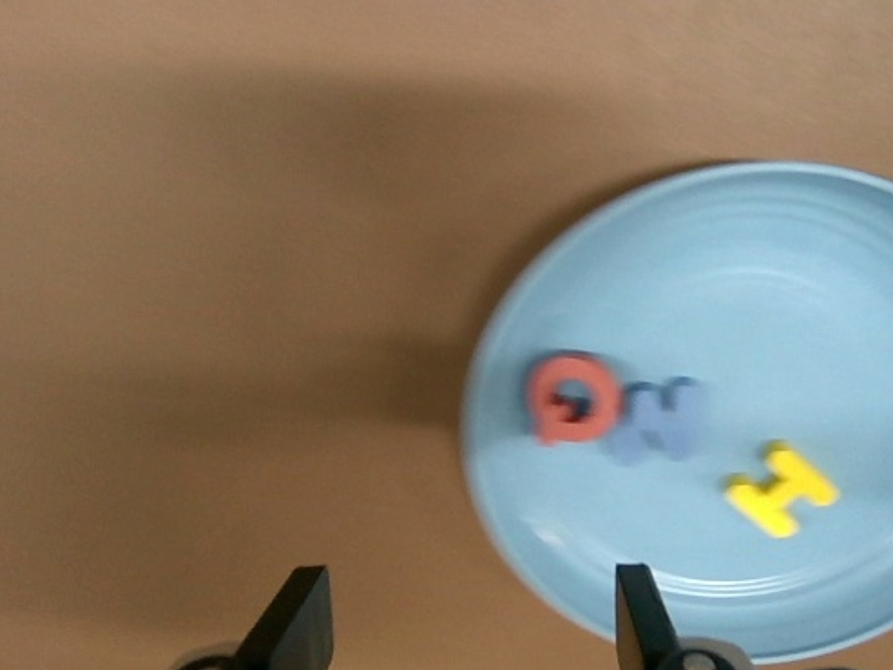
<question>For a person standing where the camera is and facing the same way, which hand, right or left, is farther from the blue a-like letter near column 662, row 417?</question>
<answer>Left</answer>
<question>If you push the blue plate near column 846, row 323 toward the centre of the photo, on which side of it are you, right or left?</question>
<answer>Right</answer>
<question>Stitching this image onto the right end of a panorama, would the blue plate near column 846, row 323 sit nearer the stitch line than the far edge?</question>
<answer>No</answer>
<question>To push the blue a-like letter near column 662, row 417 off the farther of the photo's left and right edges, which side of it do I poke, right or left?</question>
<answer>Right</answer>
